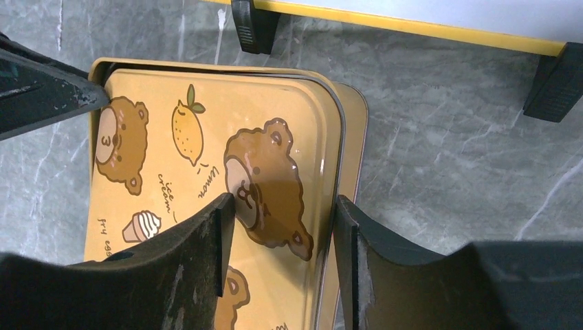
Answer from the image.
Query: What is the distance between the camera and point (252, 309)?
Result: approximately 147 millimetres
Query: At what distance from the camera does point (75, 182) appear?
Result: approximately 337 millimetres
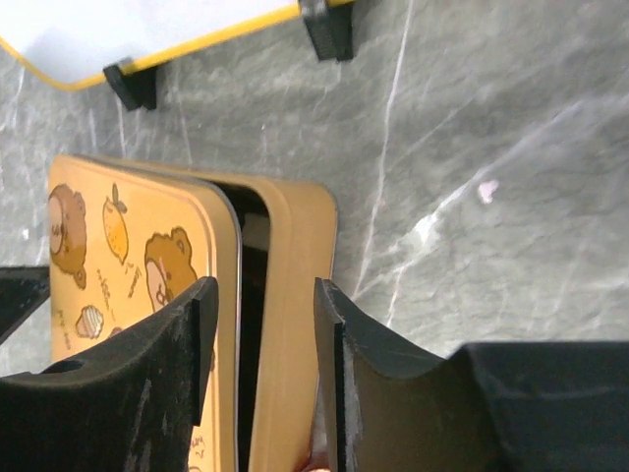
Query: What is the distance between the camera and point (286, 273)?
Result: approximately 187 millimetres
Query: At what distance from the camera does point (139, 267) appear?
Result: approximately 201 millimetres
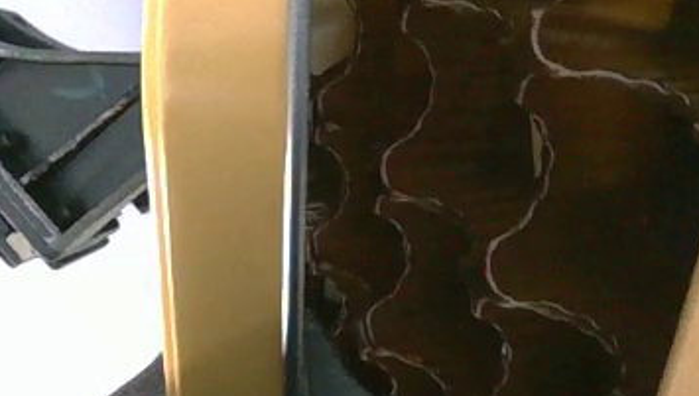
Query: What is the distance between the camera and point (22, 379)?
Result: approximately 764 millimetres
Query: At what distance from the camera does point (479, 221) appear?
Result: approximately 182 millimetres
